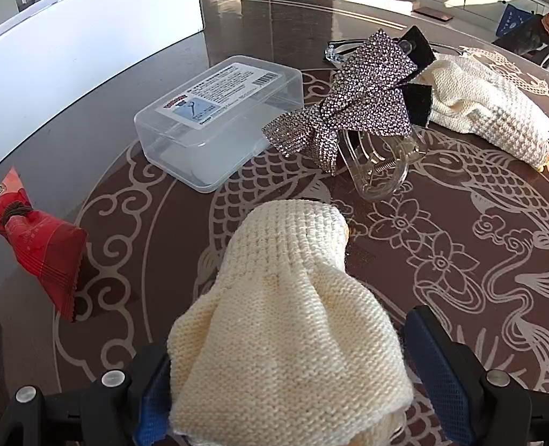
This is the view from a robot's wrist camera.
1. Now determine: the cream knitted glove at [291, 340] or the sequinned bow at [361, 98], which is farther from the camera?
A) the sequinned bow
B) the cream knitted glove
A
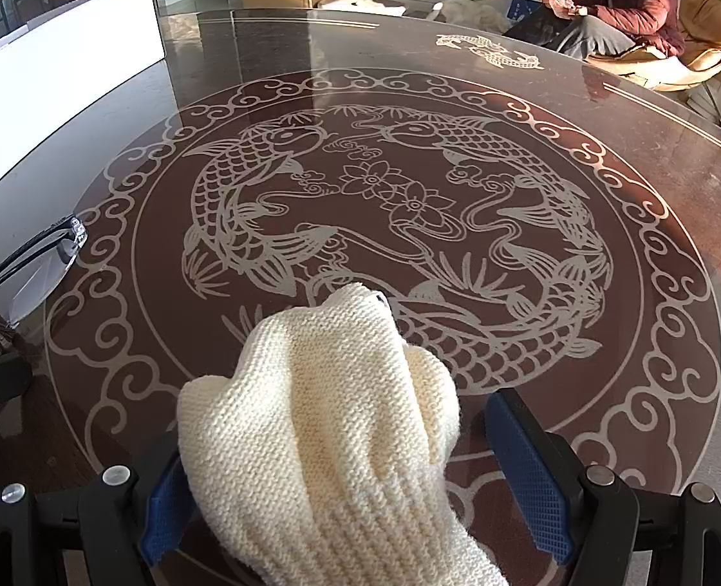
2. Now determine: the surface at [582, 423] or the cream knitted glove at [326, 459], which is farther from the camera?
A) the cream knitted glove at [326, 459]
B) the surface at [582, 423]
B
